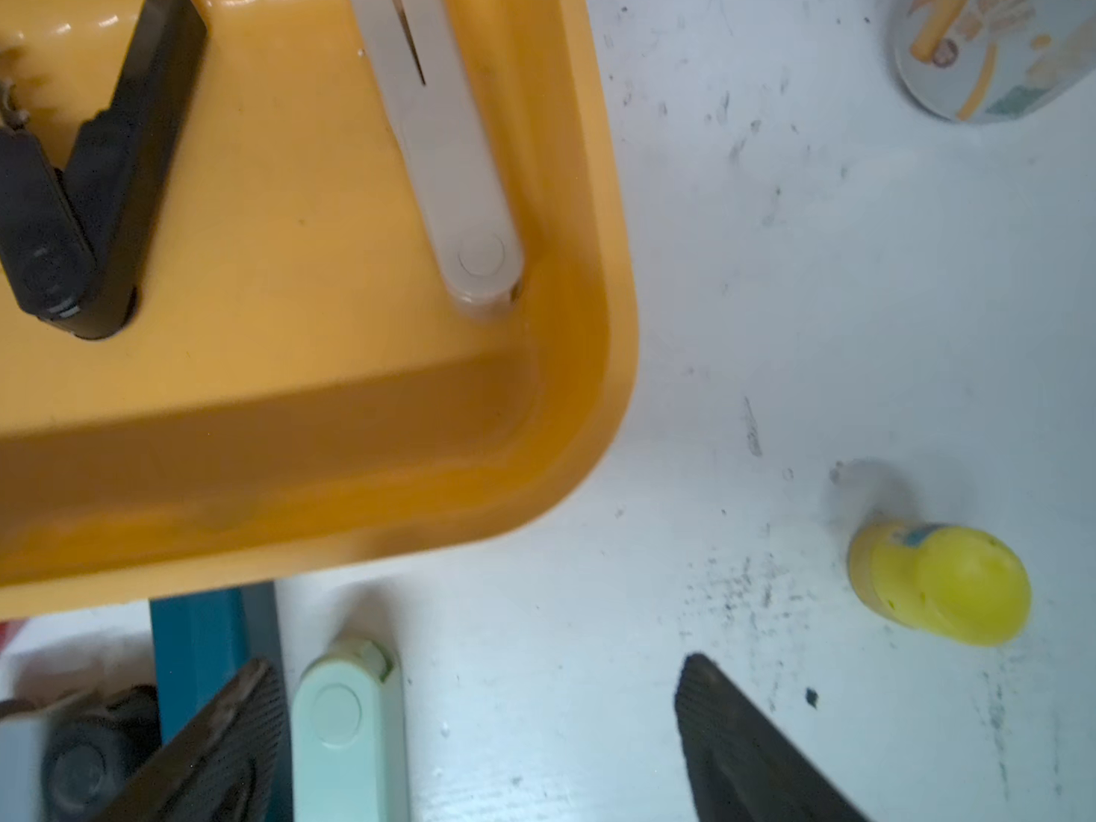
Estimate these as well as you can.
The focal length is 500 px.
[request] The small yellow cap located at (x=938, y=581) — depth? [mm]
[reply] 153mm
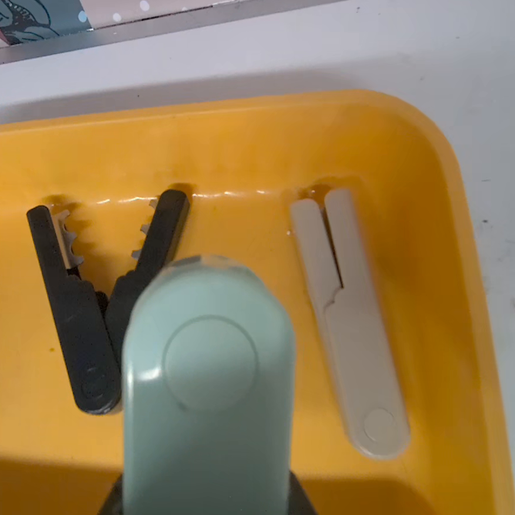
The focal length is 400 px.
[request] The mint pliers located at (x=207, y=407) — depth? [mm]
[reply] 72mm
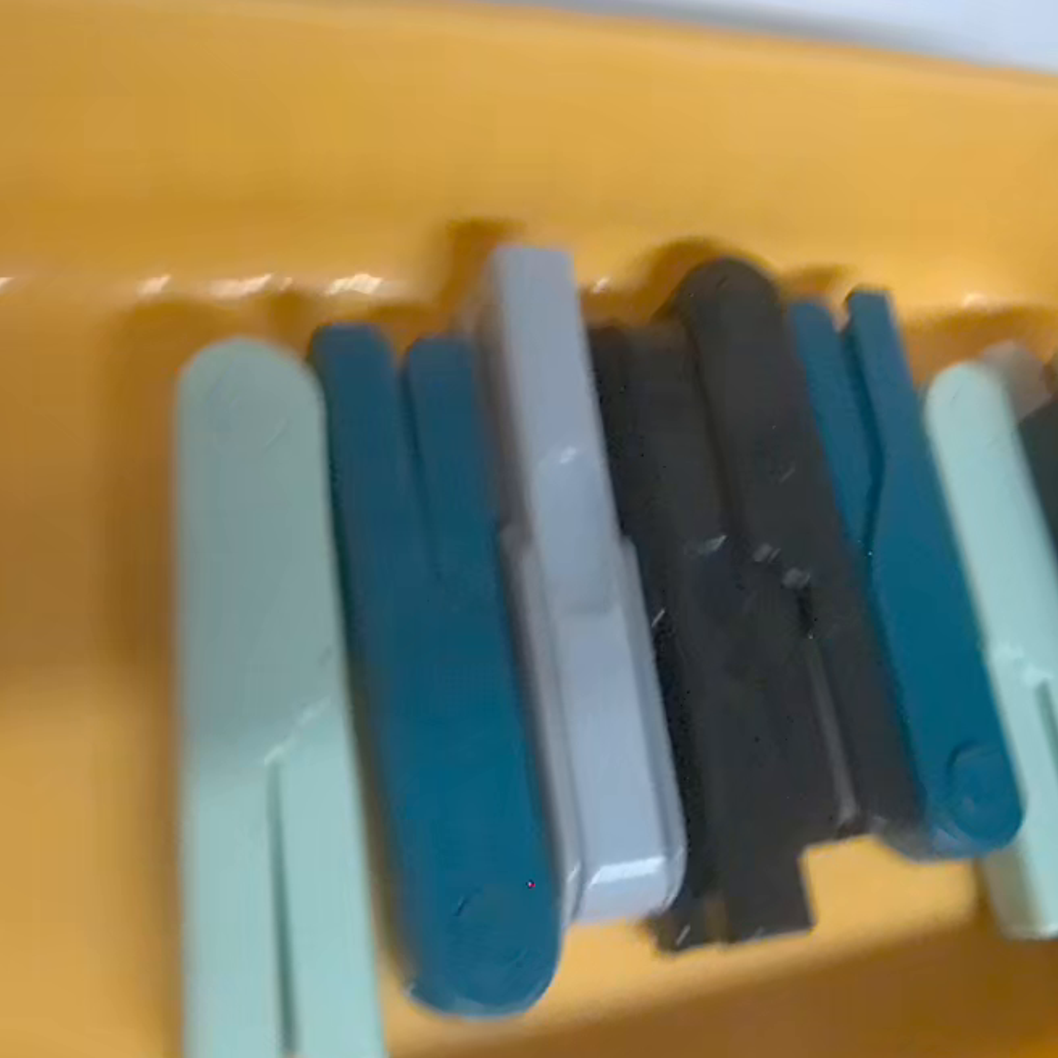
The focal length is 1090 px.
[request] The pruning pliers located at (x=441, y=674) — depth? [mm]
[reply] 223mm
